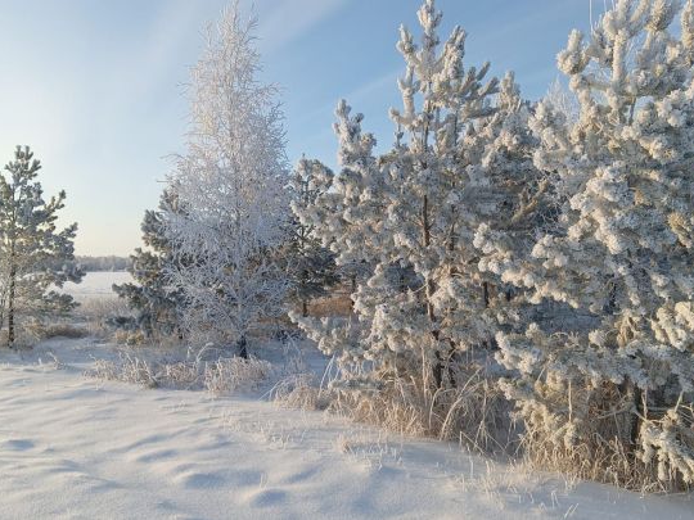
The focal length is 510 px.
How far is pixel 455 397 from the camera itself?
518cm

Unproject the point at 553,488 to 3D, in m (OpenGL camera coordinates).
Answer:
(1.55, -1.72, -3.86)

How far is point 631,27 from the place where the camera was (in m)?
3.95

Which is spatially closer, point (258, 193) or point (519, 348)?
point (519, 348)

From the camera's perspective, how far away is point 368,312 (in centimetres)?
541

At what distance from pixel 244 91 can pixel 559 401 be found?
25.5 feet

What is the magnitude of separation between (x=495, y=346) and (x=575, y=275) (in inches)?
123

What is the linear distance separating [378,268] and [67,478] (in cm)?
330

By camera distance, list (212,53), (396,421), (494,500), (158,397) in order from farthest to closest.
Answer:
(212,53), (158,397), (396,421), (494,500)

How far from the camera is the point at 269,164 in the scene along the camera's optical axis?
963cm

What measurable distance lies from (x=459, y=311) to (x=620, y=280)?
1.58m

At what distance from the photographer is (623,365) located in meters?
3.85

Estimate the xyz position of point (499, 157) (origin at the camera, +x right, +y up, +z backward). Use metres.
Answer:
(1.53, 1.04, -5.17)

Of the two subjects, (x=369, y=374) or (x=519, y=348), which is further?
(x=369, y=374)

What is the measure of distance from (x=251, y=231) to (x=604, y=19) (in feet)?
22.7

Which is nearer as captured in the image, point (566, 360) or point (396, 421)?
point (566, 360)

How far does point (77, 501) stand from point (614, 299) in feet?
14.1

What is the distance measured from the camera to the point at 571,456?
4140 mm

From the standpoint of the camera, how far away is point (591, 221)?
13.0ft

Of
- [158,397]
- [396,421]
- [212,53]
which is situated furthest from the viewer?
[212,53]

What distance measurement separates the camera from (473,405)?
518 centimetres

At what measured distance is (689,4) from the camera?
390 centimetres

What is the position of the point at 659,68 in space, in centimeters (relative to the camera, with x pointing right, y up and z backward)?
(229, 140, -379)
